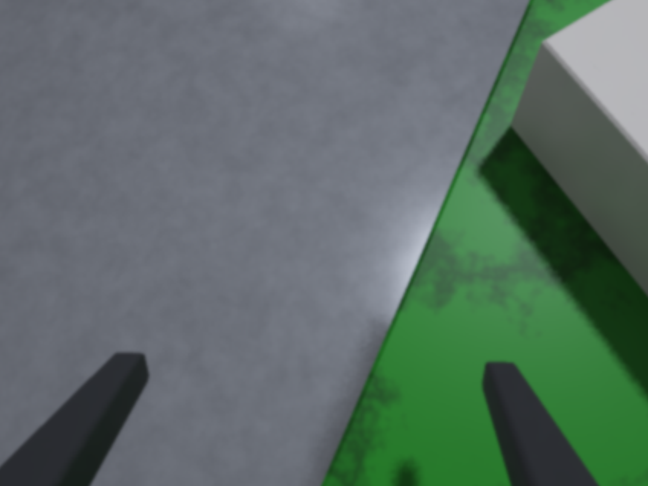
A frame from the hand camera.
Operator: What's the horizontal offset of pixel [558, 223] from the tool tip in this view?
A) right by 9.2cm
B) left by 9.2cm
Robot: A)
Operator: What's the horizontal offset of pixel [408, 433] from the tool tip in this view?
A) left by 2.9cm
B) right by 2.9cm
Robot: B)
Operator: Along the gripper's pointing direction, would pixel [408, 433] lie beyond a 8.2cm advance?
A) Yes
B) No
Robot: B)
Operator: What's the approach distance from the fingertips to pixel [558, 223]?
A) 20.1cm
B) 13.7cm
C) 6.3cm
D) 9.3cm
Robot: D)
